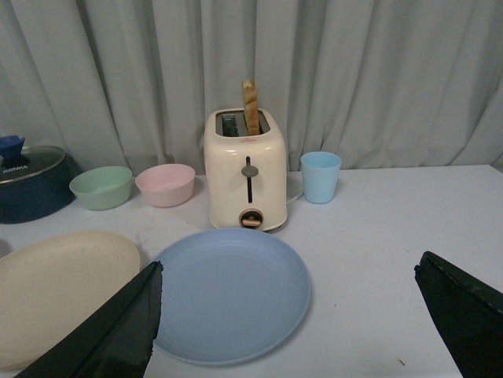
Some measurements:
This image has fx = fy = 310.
Would you say the blue plate at (229, 294) is left or right of the gripper?
left

Would you say the beige plate at (59, 292) is left or right of the gripper?
left

Determine the axial distance between the fingertips and the blue plate at (229, 294).
approx. 222 millimetres

How far to go forward till I'm level with the beige plate at (59, 292)?
approx. 228 millimetres

